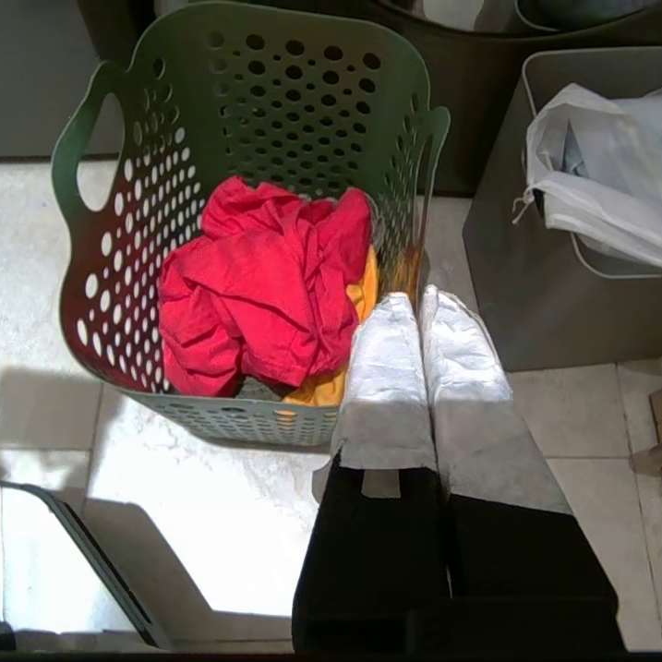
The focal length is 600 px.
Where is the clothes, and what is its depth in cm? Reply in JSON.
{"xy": [265, 285], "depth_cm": 56.7}
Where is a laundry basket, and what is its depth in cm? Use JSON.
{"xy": [255, 221], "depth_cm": 65.0}
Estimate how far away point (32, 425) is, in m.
0.695
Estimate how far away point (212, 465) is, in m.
0.703
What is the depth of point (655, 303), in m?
0.591
